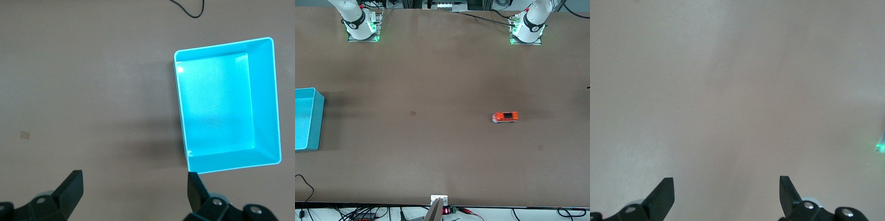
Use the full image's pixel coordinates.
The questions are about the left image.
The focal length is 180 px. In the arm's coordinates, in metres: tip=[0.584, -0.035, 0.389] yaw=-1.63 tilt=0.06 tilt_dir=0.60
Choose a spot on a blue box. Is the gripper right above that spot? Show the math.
Blue box: pixel (272, 102)
Spot straight below the gripper: (148, 121)
Error right in the image: about 0.323 m
Error up in the image: about 0.058 m
Image right, in the arm's axes = (cos(yaw), sin(yaw)) = (cos(-1.63), sin(-1.63)) = (-0.059, -0.998)
Image up, in the arm's axes = (-sin(yaw), cos(yaw)) = (0.998, -0.059)
Move = error right * image right + error up * image up = 0.323 * (-0.059, -0.998) + 0.058 * (0.998, -0.059) = (0.039, -0.326) m
Target = tip + move = (0.584, -0.035) + (0.039, -0.326) = (0.623, -0.361) m
Distance to move = sqrt(0.039^2 + (-0.326)^2) = 0.328 m
Lined up (within 0.02 m)? 0.328 >= 0.02, so no
